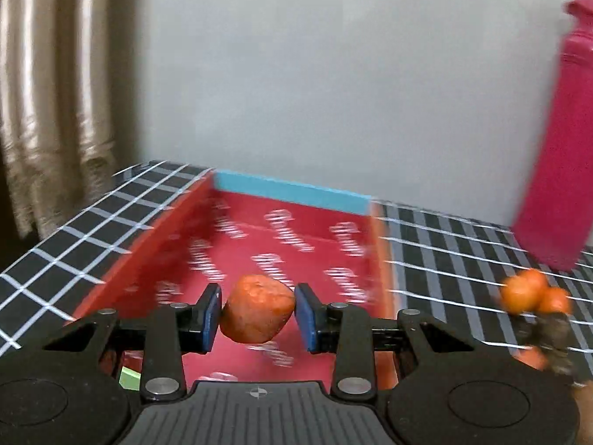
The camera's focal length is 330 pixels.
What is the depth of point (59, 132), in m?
0.461
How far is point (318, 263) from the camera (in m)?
0.304
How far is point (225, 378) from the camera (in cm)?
18.8
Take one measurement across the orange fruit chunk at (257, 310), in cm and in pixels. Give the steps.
Real size: about 3.2 cm
Edges: (242, 343), (273, 278)
Size in pixels = sqrt((273 - 242)^2 + (343 - 278)^2) = 72 px
